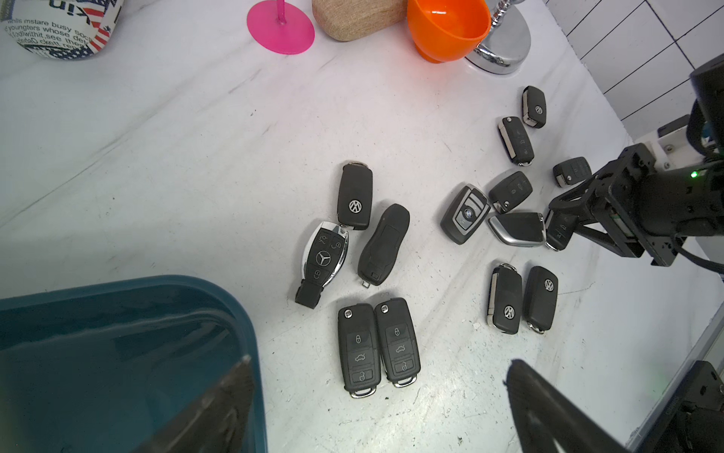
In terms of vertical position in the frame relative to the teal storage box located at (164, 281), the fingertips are further down.
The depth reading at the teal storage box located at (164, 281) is 14.2 cm.
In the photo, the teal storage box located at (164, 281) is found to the left of the gripper.
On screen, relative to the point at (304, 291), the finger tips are lower.
